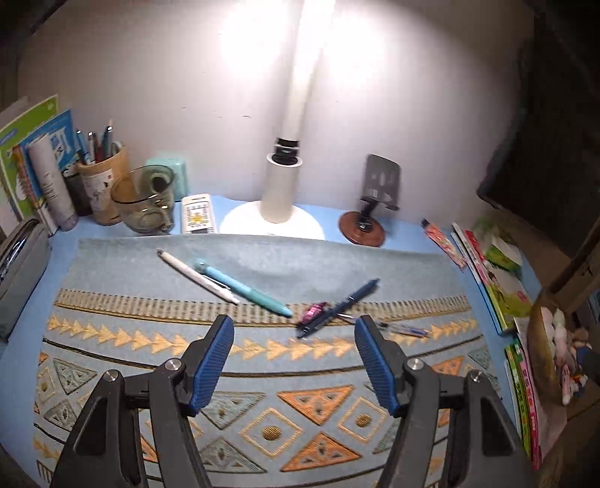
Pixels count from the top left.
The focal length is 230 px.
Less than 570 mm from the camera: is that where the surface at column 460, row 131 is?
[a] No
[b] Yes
[b]
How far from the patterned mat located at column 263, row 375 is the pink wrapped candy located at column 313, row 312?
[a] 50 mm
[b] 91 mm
[b]
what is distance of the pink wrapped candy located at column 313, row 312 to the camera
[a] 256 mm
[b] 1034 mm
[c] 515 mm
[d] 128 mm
[a]
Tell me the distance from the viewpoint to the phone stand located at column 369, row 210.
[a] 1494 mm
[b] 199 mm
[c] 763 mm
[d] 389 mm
[d]
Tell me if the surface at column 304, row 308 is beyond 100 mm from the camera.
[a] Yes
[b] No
[a]
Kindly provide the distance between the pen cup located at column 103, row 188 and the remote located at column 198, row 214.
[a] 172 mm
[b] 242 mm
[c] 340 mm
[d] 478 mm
[a]
